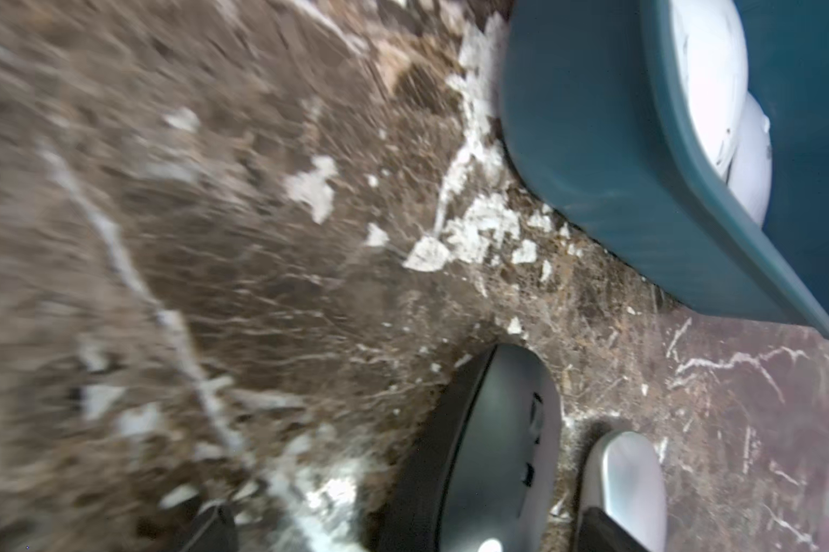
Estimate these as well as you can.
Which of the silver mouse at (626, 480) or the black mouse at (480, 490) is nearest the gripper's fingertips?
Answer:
the black mouse
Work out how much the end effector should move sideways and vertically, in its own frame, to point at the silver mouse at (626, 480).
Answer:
11.0 cm to the right / 5.9 cm down
